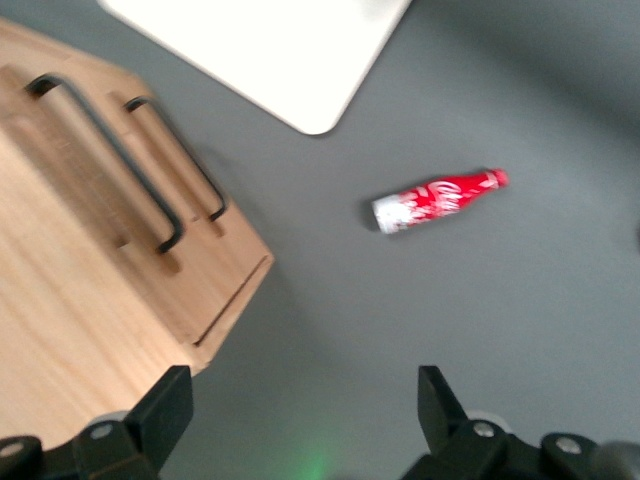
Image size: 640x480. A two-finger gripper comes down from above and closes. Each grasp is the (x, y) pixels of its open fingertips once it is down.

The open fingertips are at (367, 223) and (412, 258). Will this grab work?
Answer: No

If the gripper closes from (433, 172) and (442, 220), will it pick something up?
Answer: Yes

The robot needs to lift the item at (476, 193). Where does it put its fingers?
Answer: [[432, 174], [444, 218]]

